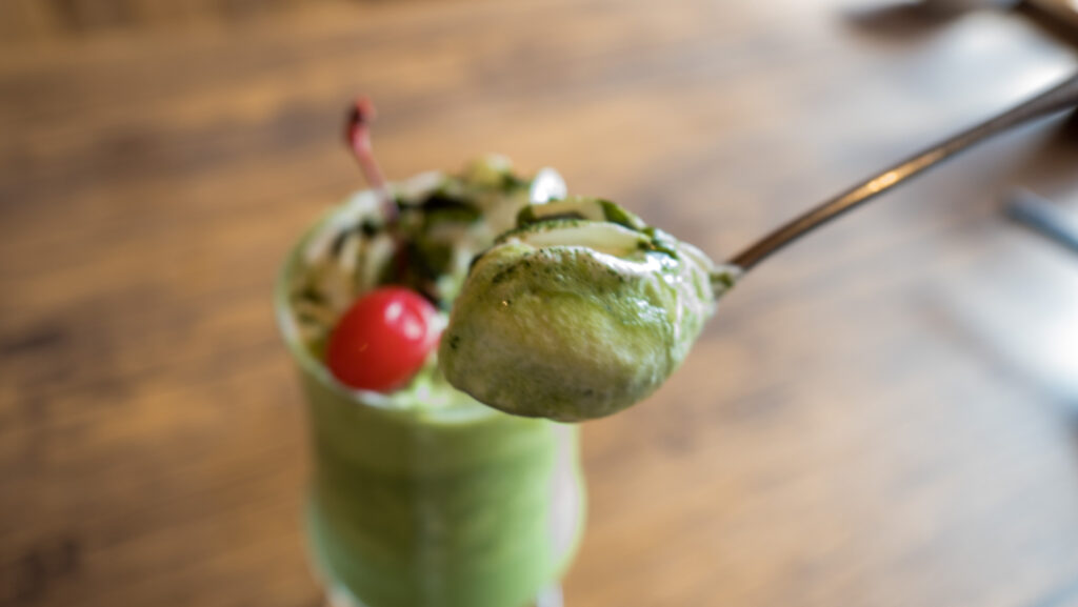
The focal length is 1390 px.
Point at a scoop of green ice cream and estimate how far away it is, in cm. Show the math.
Position in the image: (577, 312)
Edge pixels: (441, 362), (711, 263)
Apparent size = sqrt((711 - 441)^2 + (362 - 263)^2) = 288 px
True size ≈ 4.3 cm
Depth = focal length * true size / apparent size = 1390 * 4.3 / 288 = 20.8 cm
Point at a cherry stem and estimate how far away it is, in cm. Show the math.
Position in the image: (366, 153)
Edge pixels: (356, 98), (390, 222)
Apparent size = sqrt((390 - 356)^2 + (222 - 98)^2) = 129 px
True size ≈ 2.5 cm
Depth = focal length * true size / apparent size = 1390 * 2.5 / 129 = 26.9 cm
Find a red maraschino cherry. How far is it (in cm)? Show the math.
Position in the image: (383, 340)
Edge pixels: (337, 378), (430, 302)
Apparent size = sqrt((430 - 337)^2 + (378 - 302)^2) = 120 px
True size ≈ 2.2 cm
Depth = focal length * true size / apparent size = 1390 * 2.2 / 120 = 25.5 cm
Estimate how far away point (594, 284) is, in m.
0.206
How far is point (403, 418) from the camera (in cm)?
25.5
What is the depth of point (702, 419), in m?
0.353
